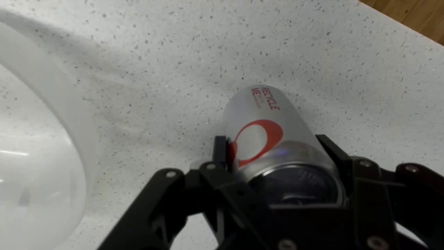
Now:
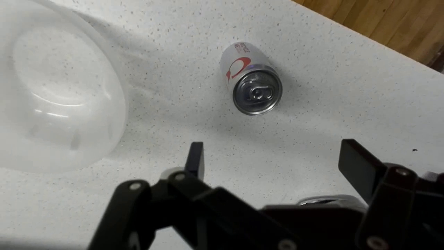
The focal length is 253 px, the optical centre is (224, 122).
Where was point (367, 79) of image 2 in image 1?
[443, 110]
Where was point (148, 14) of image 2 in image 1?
[130, 17]
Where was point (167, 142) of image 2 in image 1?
hidden
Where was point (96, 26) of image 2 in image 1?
[48, 36]
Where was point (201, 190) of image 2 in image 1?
on the gripper
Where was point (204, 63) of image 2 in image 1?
[216, 90]
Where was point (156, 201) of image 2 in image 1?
on the gripper
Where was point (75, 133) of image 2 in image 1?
[24, 193]
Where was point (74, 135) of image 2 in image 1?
[21, 197]
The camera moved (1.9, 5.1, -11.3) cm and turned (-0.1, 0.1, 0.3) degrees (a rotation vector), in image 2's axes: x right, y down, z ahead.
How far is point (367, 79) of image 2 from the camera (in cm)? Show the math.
Match in image 1: (443, 110)
Lens distortion: small
Corrected for the turn = (443, 110) rotated by (0.1, -0.1, -0.3) degrees = (442, 108)
Parallax in x = 442 - 367 = 75 px
Pixels from centre = 442 - 224 = 218 px
Depth = (focal length * move right - pixels from centre * move ahead) / parallax = (253 * 1.9 - 218 * (-11.3)) / 75 = (480.7 - (-2463.4)) / 75 = 2944.1 / 75 = 39.3 cm
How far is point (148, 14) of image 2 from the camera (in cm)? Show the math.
Match in image 1: (130, 17)
Lens distortion: small
Corrected for the turn = (130, 17) rotated by (0.1, -0.1, -0.3) degrees = (129, 17)
Parallax in x = 129 - 148 = -19 px
Pixels from centre = 129 - 224 = -95 px
Depth = (focal length * move right - pixels from centre * move ahead) / parallax = (253 * 1.9 - (-95) * (-11.3)) / (-19) = (480.7 - 1073.5) / (-19) = -592.8 / (-19) = 31.2 cm
